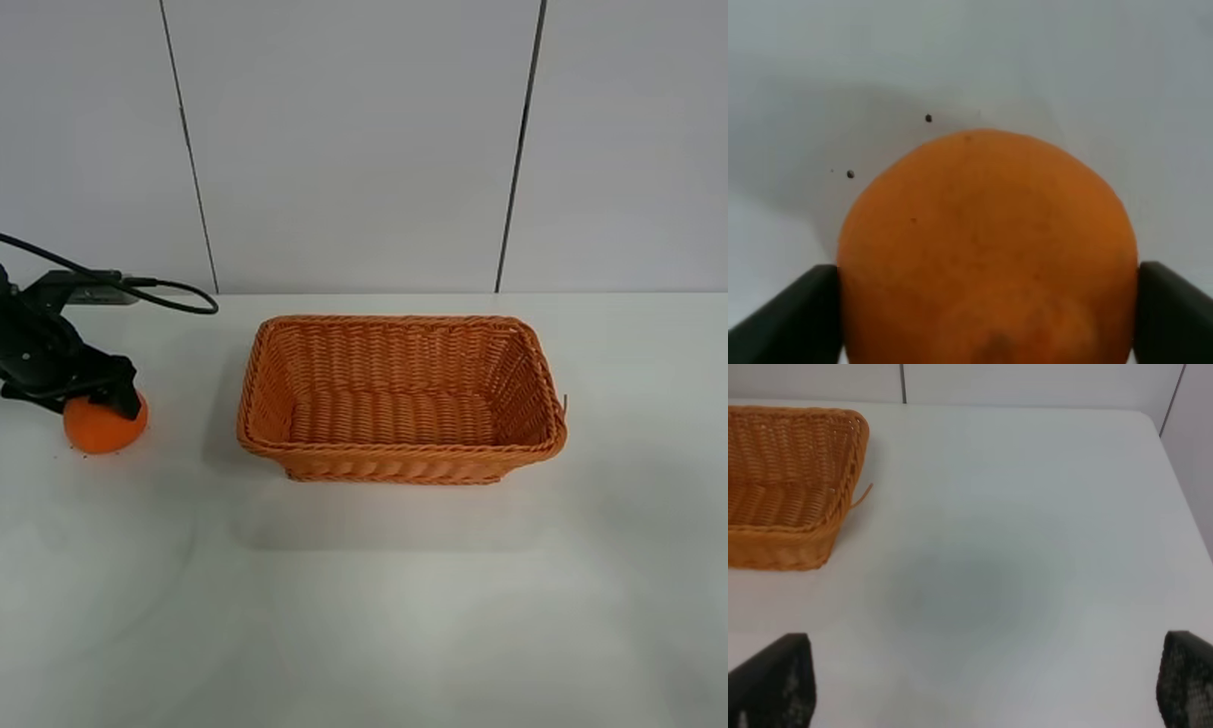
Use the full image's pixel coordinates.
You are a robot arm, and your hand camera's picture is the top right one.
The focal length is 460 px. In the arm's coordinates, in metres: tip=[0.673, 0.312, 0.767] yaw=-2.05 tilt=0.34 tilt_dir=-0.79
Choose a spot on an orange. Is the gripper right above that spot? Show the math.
Orange: at (986, 219)
Spot straight below the gripper: (987, 296)
Gap right in the image ~ -0.001 m
Gap up in the image ~ 0.022 m
Image right, in the arm's axes = (cos(yaw), sin(yaw)) = (cos(-2.05), sin(-2.05)) = (-0.461, -0.887)
Image up, in the arm's axes = (-sin(yaw), cos(yaw)) = (0.887, -0.461)
Move = gap right * image right + gap up * image up = -0.001 * (-0.461, -0.887) + 0.022 * (0.887, -0.461) = (0.020, -0.009) m
New position = tip + move = (0.673, 0.312) + (0.020, -0.009) = (0.693, 0.303) m
Length of the move = sqrt(0.020**2 + (-0.009)**2) = 0.022 m
Lined up (within 0.02 m)? 0.022 >= 0.02, so no
